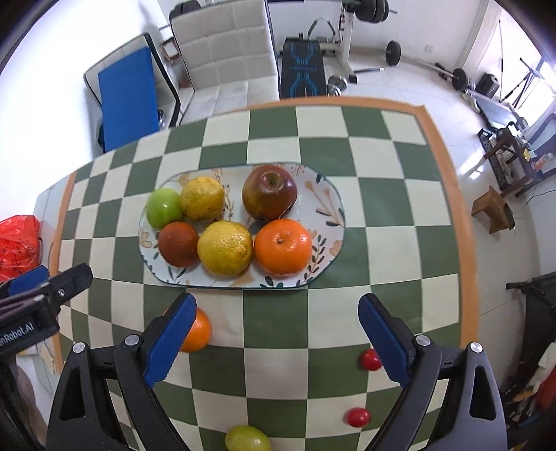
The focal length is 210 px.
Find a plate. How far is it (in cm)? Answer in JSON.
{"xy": [317, 207], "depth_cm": 26.1}
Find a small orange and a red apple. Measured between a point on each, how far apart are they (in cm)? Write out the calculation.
Small orange: pixel (282, 243), depth ~ 20.9 cm
Red apple: pixel (269, 194), depth ~ 21.8 cm
Difference in the image plane ~ 5.1 cm
Depth difference = 21.8 - 20.9 = 0.9 cm
Straight-line distance = sqrt(difference in the image plane**2 + depth difference**2) = sqrt(5.1**2 + 0.9**2) = 5.2 cm
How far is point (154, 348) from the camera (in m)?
0.07
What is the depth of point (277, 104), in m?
0.33
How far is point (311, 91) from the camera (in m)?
1.08
